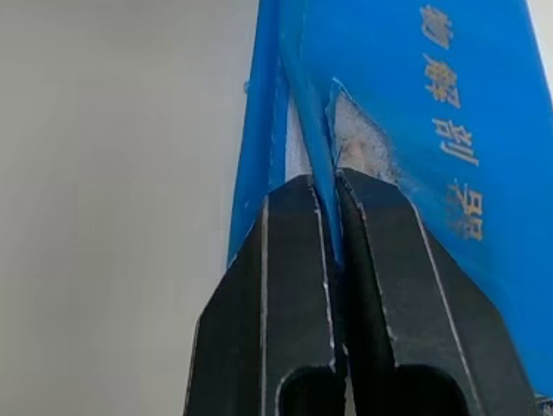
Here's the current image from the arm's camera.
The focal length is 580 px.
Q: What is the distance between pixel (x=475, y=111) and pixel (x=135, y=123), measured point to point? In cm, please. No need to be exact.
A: 9 centimeters
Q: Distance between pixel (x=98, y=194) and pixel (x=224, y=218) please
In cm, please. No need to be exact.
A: 2 centimeters
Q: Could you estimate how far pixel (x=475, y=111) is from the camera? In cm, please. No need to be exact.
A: 14 centimeters
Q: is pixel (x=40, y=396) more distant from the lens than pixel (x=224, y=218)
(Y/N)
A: N
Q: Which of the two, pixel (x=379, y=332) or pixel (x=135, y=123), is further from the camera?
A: Pixel (x=135, y=123)
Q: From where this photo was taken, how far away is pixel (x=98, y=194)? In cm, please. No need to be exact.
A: 9 centimeters
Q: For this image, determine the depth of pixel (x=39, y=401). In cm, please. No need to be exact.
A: 8 centimeters
